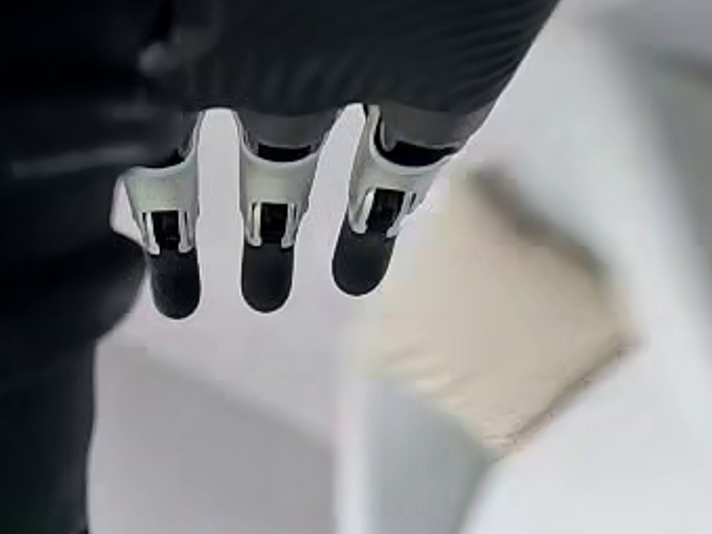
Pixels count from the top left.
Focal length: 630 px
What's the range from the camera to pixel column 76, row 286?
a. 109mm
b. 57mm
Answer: b. 57mm
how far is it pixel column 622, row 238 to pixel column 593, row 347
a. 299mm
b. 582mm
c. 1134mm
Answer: a. 299mm
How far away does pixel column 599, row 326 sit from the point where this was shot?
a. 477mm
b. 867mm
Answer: b. 867mm
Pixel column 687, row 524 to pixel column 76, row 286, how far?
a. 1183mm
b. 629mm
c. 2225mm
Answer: b. 629mm
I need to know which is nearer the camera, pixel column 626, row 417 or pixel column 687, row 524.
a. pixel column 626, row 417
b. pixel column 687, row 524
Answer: b. pixel column 687, row 524
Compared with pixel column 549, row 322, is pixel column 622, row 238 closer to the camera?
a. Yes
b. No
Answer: a. Yes
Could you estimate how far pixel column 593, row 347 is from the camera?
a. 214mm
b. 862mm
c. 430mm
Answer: b. 862mm
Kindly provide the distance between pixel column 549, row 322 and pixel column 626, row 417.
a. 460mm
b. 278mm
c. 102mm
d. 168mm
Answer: d. 168mm
